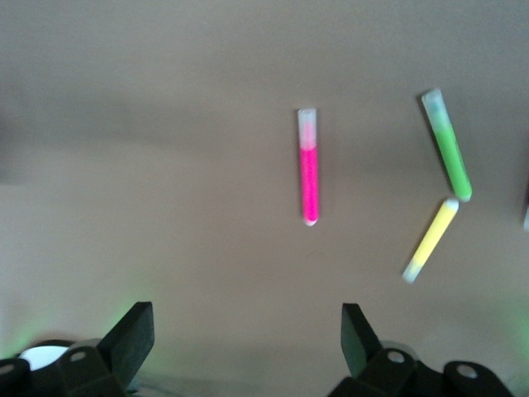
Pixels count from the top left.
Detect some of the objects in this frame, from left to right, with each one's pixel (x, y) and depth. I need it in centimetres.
1. pink marker: [307, 118], 28.6 cm
2. green marker: [433, 102], 27.6 cm
3. yellow marker: [448, 210], 34.8 cm

